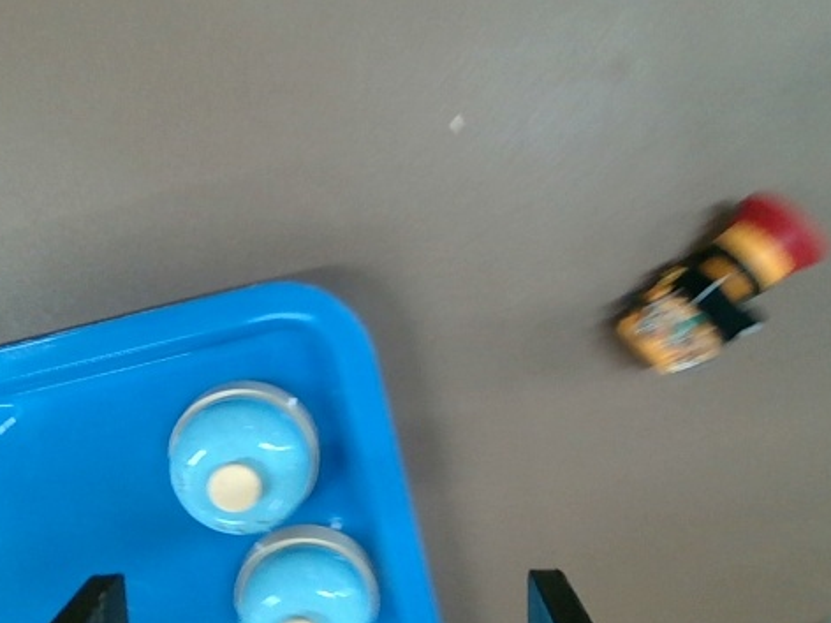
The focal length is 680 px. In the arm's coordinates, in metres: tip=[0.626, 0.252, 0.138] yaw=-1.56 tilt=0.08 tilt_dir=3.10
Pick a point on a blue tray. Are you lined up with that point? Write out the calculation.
Blue tray: pixel (22, 461)
Spot straight below the gripper: (345, 413)
Error right in the image ~ -0.147 m
Error up in the image ~ -0.022 m
Image right, in the arm's axes = (cos(yaw), sin(yaw)) = (cos(-1.56), sin(-1.56)) = (0.011, -1.000)
Image up, in the arm's axes = (-sin(yaw), cos(yaw)) = (1.000, 0.011)
Move = error right * image right + error up * image up = -0.147 * (0.011, -1.000) + (-0.022) * (1.000, 0.011) = (-0.024, 0.147) m
Goal = tip + move = (0.626, 0.252) + (-0.024, 0.147) = (0.602, 0.399) m
Distance to move = sqrt((-0.024)**2 + 0.147**2) = 0.149 m
Lined up (within 0.02 m)? 0.149 >= 0.02, so no
